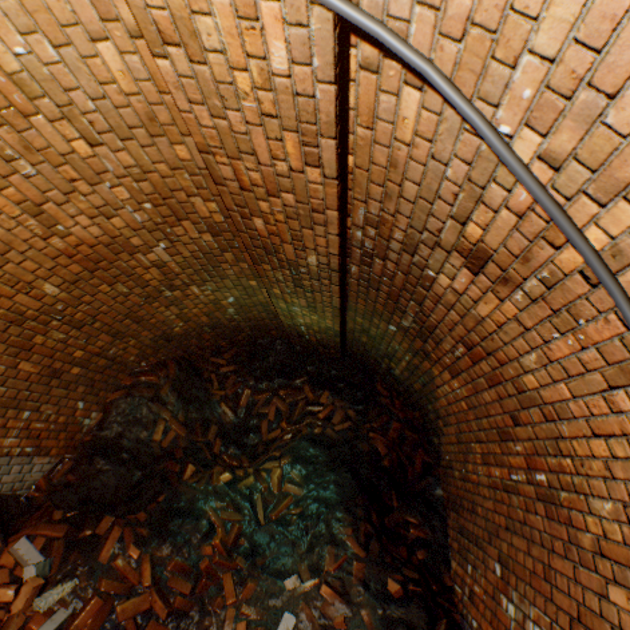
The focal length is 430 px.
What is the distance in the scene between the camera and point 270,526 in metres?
4.61

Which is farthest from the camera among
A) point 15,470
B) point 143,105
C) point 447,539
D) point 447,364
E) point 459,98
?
point 447,539

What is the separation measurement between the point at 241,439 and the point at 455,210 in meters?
5.11

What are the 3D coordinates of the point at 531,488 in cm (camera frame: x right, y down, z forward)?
(140, 113, 294)

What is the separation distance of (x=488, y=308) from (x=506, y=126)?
1186 millimetres

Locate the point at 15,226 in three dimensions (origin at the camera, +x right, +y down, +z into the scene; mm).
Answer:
(-2027, -596, 2730)

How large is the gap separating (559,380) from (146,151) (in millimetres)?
2604

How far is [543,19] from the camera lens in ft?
3.79

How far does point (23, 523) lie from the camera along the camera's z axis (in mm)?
3849

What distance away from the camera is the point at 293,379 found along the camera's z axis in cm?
666

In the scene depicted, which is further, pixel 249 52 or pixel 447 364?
pixel 447 364

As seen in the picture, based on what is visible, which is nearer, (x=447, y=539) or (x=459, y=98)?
(x=459, y=98)

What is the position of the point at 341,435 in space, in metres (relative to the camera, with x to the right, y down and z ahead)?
(0.34, 1.62, 5.85)

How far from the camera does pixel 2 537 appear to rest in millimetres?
3500

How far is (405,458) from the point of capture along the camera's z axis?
19.2 feet

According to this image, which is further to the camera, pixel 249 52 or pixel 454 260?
pixel 454 260

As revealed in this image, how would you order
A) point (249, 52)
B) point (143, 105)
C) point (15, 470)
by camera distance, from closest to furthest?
point (249, 52)
point (143, 105)
point (15, 470)

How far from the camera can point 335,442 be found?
5773mm

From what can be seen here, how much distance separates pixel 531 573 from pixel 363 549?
172 cm

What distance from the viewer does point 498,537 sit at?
364 cm

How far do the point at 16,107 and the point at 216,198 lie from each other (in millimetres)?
1280

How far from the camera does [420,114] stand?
5.61 ft

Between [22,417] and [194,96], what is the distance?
3.72 m
